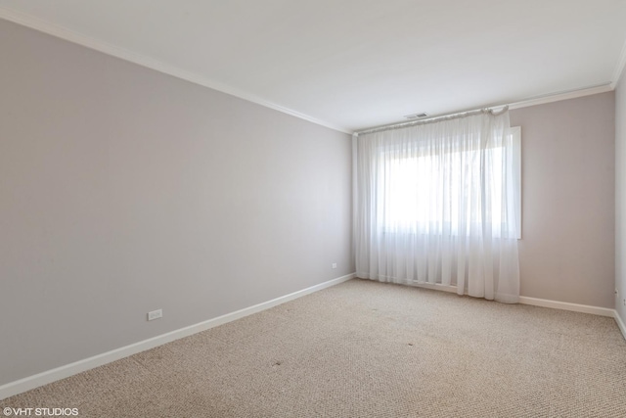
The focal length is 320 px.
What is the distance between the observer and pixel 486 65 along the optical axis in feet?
10.3

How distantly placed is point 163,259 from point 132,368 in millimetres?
950

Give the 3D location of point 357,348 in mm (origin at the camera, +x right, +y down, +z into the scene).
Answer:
(406, 1276, 2961)

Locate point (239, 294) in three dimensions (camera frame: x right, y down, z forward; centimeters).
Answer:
(-88, 101, 385)

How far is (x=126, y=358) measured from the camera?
2812 millimetres

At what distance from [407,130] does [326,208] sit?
5.88 feet

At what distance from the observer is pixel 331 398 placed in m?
2.19

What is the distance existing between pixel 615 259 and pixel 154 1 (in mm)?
5109

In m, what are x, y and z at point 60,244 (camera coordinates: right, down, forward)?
(-1.95, 0.27, 2.51)

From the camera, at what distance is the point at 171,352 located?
2.92 m

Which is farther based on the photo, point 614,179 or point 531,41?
point 614,179

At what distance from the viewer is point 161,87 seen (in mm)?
3145

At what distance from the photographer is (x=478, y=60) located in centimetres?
304

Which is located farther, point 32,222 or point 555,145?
point 555,145

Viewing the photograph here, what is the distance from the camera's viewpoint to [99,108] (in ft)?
8.94

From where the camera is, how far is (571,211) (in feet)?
13.0

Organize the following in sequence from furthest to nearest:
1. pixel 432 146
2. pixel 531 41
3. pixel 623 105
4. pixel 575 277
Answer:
pixel 432 146, pixel 575 277, pixel 623 105, pixel 531 41

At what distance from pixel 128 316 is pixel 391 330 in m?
2.54

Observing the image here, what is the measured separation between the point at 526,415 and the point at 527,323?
74.4 inches

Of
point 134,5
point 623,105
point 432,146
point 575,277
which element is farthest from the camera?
point 432,146

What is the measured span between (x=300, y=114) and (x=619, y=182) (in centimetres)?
381

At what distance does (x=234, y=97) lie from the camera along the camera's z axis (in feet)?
12.5
